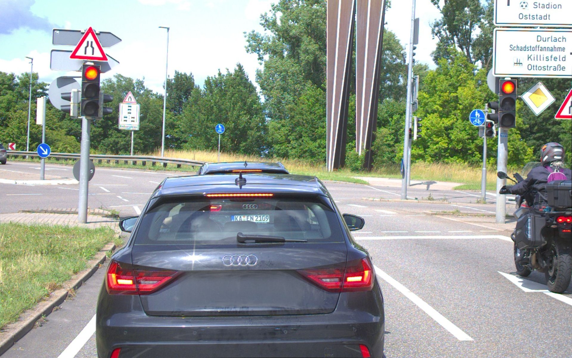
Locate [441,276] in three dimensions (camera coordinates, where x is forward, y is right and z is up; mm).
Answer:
(13235, 2047, -1297)

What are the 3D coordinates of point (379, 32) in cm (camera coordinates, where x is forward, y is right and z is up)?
(6387, 598, 890)

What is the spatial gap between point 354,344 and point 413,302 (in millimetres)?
5108

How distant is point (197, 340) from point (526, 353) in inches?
134

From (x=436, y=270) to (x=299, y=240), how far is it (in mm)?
8262

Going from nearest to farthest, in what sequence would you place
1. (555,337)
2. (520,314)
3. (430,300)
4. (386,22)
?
(555,337)
(520,314)
(430,300)
(386,22)

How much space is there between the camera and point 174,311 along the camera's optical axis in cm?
569

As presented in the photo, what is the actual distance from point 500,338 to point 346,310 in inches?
131

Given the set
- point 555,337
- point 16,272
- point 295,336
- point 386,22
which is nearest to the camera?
point 295,336

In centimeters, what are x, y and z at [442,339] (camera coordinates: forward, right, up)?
(870, 135, -139)

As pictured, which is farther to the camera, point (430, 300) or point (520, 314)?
point (430, 300)

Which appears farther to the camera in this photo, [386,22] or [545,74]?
[386,22]

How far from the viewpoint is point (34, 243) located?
51.4 ft

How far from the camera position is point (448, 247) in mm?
17182

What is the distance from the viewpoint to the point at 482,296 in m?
11.3

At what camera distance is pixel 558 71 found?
76.4 feet

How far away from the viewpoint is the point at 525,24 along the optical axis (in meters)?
23.4

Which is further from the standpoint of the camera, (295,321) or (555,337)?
(555,337)

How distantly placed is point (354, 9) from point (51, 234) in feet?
161

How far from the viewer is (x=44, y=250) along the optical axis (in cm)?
1476

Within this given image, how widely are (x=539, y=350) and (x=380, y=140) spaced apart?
56155 mm

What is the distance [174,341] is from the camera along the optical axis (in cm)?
564

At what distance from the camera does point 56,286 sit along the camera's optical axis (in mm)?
10983
